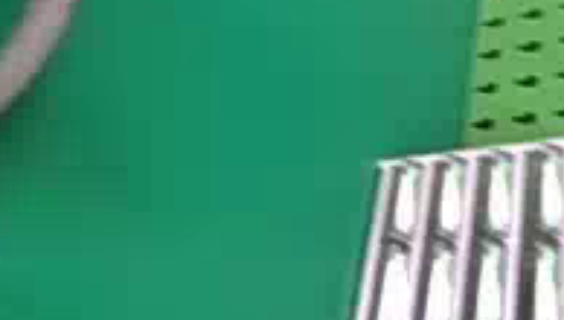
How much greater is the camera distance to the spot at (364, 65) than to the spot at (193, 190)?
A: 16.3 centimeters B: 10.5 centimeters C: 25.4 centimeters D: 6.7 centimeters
A: 16.3 centimeters
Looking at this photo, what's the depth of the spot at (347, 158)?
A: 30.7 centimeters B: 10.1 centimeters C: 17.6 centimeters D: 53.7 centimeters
D: 53.7 centimeters
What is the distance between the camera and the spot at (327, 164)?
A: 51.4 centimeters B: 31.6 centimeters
A: 51.4 centimeters
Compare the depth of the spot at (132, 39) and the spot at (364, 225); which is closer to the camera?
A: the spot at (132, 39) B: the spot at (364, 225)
A: the spot at (132, 39)
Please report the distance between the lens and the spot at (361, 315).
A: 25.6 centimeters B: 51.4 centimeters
B: 51.4 centimeters
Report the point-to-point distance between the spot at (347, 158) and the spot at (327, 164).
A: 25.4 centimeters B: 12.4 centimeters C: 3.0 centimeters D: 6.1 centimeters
C: 3.0 centimeters
